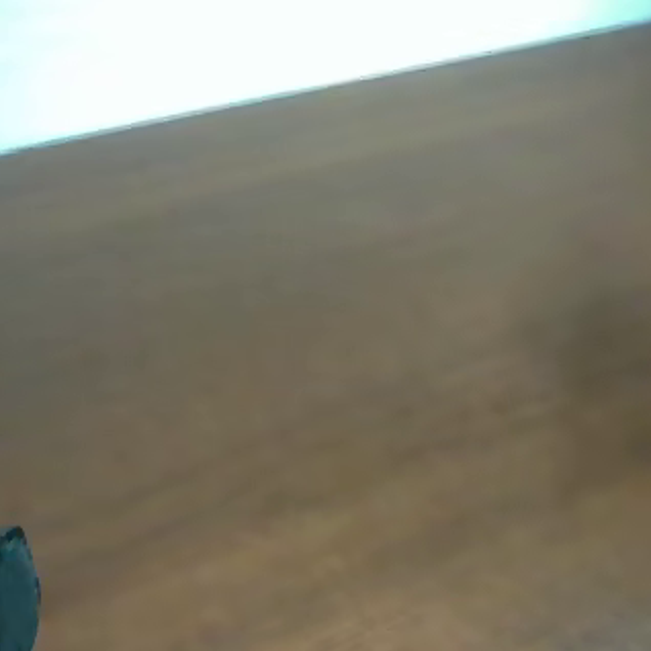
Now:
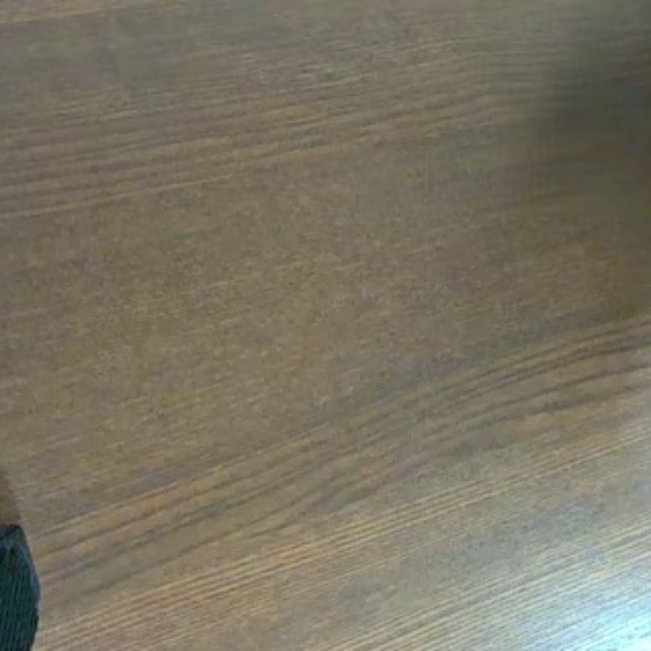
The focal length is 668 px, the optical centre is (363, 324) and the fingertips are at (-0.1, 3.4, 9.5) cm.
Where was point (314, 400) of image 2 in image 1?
[279, 431]
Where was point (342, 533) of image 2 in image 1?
[299, 534]
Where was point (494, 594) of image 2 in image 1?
[464, 592]
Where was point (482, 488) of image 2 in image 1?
[445, 498]
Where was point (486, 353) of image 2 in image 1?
[459, 402]
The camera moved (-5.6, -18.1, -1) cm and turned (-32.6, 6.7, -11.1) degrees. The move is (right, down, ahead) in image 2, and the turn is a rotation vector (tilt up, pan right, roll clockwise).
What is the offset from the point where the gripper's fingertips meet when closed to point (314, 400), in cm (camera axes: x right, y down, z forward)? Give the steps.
Same point in image 1: (279, 431)
Lens distortion: small
With the camera's turn undone = (279, 431) rotated by (32.6, -6.7, 11.1) degrees = (205, 3)
Shift in y = 3 − 400 = -397 px
Pixels from centre = 3 − 324 = -321 px
Depth = (focal length × move down − pixels from centre × move ahead) ÷ shift = (668 × (-18.1) − (-321) × (-1)) ÷ (-397) = (-12090.8 − 321) ÷ (-397) = -12411.8 ÷ (-397) = 31.3 cm
Right of the camera = (x − centre x) × depth ÷ focal length = (314 − 363) × 31.3 ÷ 668 = -2.3 cm
Down from the camera = (y − centre y) × depth ÷ focal length = (400 − 324) × 31.3 ÷ 668 = 3.6 cm
From the fingertips = (right, down, depth) − fingertips = (-2.3, 3.6, 31.3) − (-0.1, 3.4, 9.5) = (-2.2, 0.2, 21.8) cm
Would the fingertips close on that exact spot? no
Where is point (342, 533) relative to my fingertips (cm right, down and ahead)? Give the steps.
Same point in image 1: (299, 534)
Lens distortion: small
With the camera's turn undone = (299, 534) rotated by (32.6, -6.7, 11.1) degrees = (216, 121)
Shift in y = 121 − 533 = -412 px
Pixels from centre = 121 − 324 = -203 px
Depth = (focal length × move down − pixels from centre × move ahead) ÷ shift = (668 × (-18.1) − (-203) × (-1)) ÷ (-412) = (-12090.8 − 203) ÷ (-412) = -12293.8 ÷ (-412) = 29.8 cm
Right of the camera = (x − centre x) × depth ÷ focal length = (342 − 363) × 29.8 ÷ 668 = -0.9 cm
Down from the camera = (y − centre y) × depth ÷ focal length = (533 − 324) × 29.8 ÷ 668 = 9.3 cm
From the fingertips = (right, down, depth) − fingertips = (-0.9, 9.3, 29.8) − (-0.1, 3.4, 9.5) = (-0.8, 5.9, 20.3) cm
Would the fingertips close on that exact spot? no
